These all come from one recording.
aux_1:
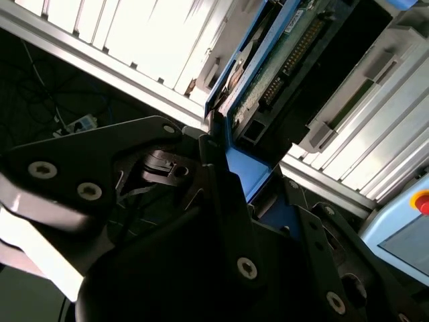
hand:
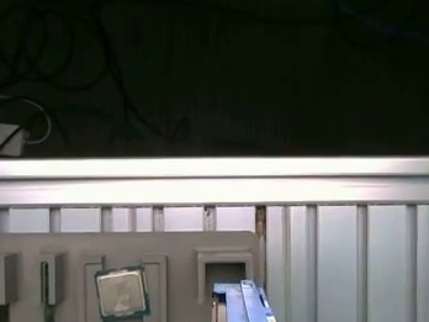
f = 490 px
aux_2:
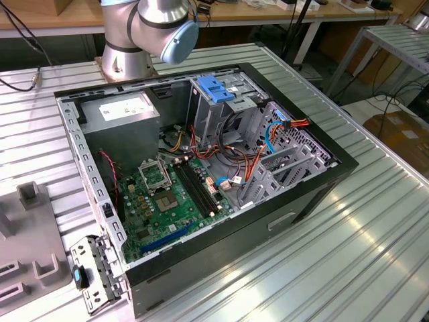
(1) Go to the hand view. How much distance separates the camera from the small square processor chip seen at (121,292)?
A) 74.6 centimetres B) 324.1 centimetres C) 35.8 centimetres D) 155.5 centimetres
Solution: C
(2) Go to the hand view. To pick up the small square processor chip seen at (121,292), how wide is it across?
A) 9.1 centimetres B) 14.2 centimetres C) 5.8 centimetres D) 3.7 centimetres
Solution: D
